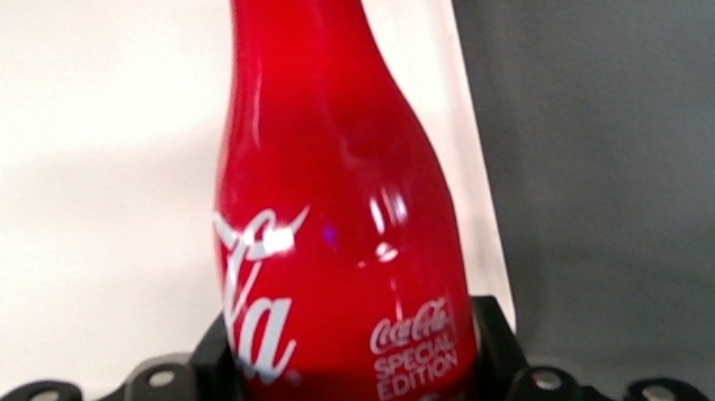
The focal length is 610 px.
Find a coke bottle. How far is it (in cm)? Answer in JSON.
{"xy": [347, 304], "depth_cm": 10.8}
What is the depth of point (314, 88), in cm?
11.3
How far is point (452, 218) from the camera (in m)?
0.125
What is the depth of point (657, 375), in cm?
22.9
